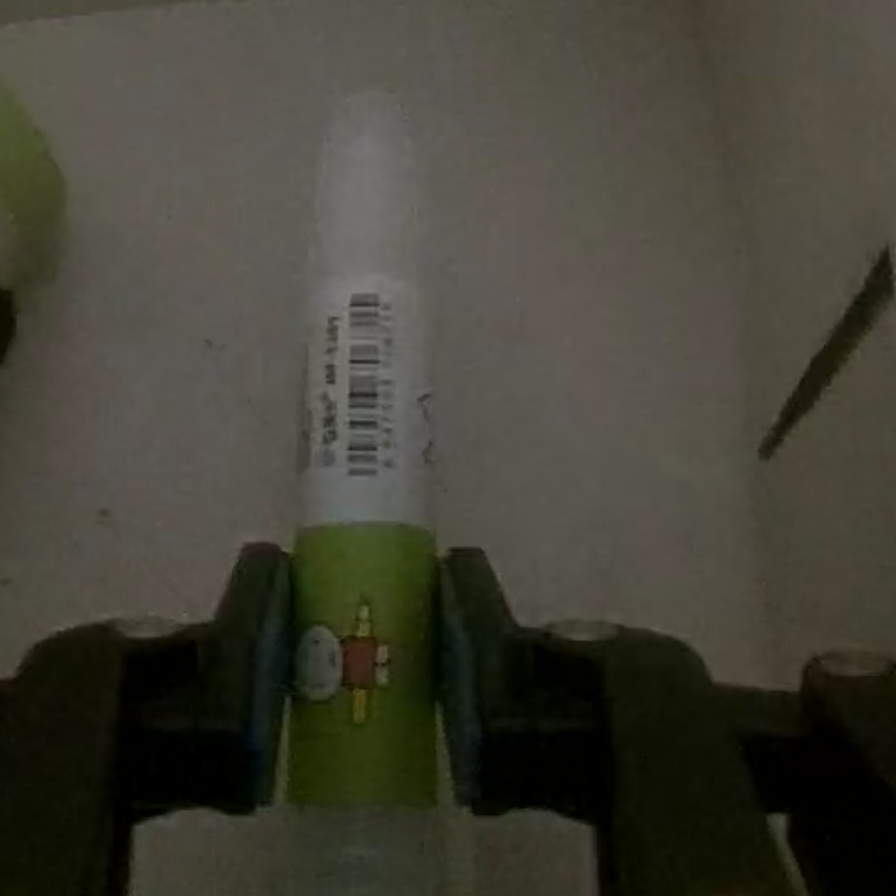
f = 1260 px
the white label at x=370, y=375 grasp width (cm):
1.5
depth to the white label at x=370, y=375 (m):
0.145
